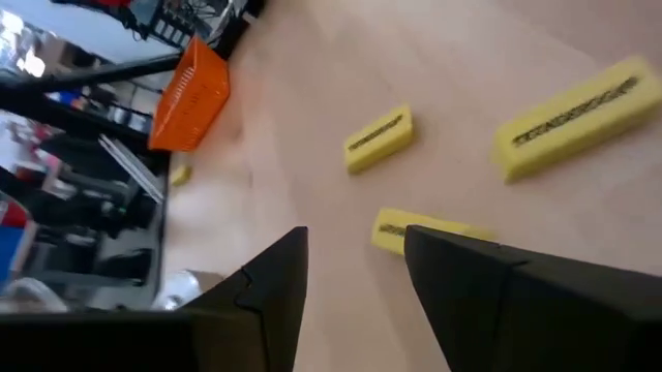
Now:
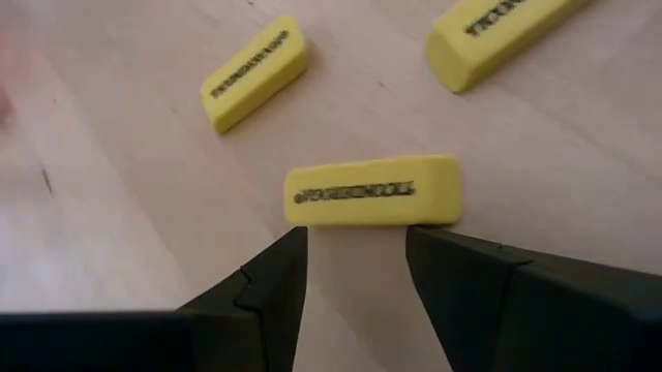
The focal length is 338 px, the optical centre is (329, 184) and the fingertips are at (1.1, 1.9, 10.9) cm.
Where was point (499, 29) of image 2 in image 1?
[534, 144]
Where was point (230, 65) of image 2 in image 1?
[364, 131]
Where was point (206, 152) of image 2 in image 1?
[339, 186]
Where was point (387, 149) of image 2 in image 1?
[449, 211]
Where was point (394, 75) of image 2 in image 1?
[469, 158]
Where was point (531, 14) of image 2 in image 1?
[559, 139]
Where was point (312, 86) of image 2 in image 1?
[414, 155]
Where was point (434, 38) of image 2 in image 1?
[496, 139]
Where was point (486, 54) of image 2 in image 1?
[524, 160]
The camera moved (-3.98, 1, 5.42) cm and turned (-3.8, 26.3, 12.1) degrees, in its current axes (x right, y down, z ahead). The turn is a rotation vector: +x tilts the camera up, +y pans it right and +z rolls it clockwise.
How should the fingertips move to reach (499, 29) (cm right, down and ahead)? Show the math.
Same point in image 1: (534, 144)
Lens distortion: small
Corrected for the turn = (534, 144) rotated by (3.8, -26.3, -12.1) degrees = (347, 106)
Disparity in x = 347 - 499 = -152 px
Pixels from centre = 347 - 329 = 18 px
Depth = (focal length · move right - pixels from centre · move ahead) / disparity = (338 · (-3.98) - 18 · 5.42) / (-152) = (-1345.24 - 97.56) / (-152) = -1442.8 / (-152) = 9.5 cm
Right of the camera = (x - centre x) · depth / focal length = (499 - 329) · 9.5 / 338 = 4.8 cm
Down from the camera = (y - centre y) · depth / focal length = (29 - 184) · 9.5 / 338 = -4.4 cm
Offset = (right, down, depth) - fingertips = (4.8, -4.4, 9.5) - (1.1, 1.9, 10.9) = (3.7, -6.3, -1.4) cm
If I closed now, would that point be between the fingertips? no
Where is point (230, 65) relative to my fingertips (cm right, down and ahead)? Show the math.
Same point in image 1: (364, 131)
Lens distortion: small
Corrected for the turn = (364, 131) rotated by (3.8, -26.3, -12.1) degrees = (188, 114)
Disparity in y = 114 - 65 = 49 px
Pixels from centre = 114 - 184 = -70 px
Depth = (focal length · move down - pixels from centre · move ahead) / disparity = (338 · 1 - (-70) · 5.42) / 49 = (338 - (-379.4)) / 49 = 717.4 / 49 = 14.6 cm
Right of the camera = (x - centre x) · depth / focal length = (230 - 329) · 14.6 / 338 = -4.3 cm
Down from the camera = (y - centre y) · depth / focal length = (65 - 184) · 14.6 / 338 = -5.1 cm
Offset = (right, down, depth) - fingertips = (-4.3, -5.1, 14.6) - (1.1, 1.9, 10.9) = (-5.4, -7.0, 3.7) cm
If I closed now, would that point be between the fingertips? no
